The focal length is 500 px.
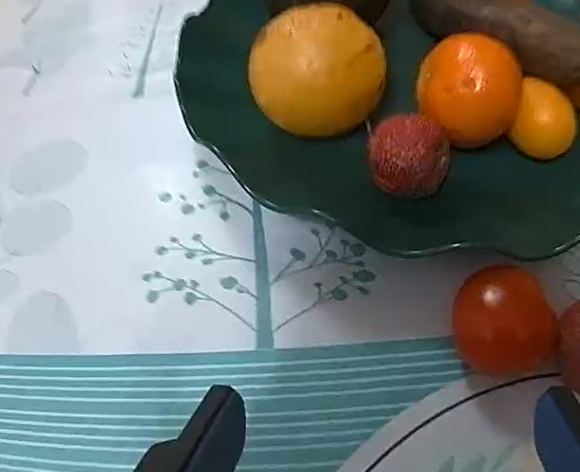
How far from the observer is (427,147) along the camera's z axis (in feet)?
0.55

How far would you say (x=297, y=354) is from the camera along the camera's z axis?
6.33 inches

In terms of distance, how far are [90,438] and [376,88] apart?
0.16 m

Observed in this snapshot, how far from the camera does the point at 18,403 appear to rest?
0.516 feet

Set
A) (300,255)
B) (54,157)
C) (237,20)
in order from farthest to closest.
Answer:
(237,20) > (54,157) > (300,255)

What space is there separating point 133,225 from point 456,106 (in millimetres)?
131

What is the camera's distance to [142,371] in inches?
6.34

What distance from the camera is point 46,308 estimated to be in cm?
17.7

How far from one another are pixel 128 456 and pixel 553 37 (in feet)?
0.71

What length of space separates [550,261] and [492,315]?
2.18 inches

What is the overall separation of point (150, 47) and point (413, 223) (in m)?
0.18

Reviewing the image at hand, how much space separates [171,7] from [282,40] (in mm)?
152

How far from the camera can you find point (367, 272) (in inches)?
6.90

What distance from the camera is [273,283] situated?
17.6cm

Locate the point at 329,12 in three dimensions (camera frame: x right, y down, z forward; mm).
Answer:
(12, -85, 178)

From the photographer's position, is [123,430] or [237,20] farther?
[237,20]

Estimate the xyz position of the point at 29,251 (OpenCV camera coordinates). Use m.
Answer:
(-0.111, 0.005, 0.193)

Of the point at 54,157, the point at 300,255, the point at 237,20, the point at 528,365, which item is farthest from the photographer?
the point at 237,20

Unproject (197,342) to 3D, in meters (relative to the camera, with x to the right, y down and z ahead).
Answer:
(-0.032, 0.035, 0.166)

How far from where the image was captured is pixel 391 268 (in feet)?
0.57

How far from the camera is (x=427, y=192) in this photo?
17.4cm

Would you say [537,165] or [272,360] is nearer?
[272,360]

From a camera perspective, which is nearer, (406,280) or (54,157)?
(406,280)
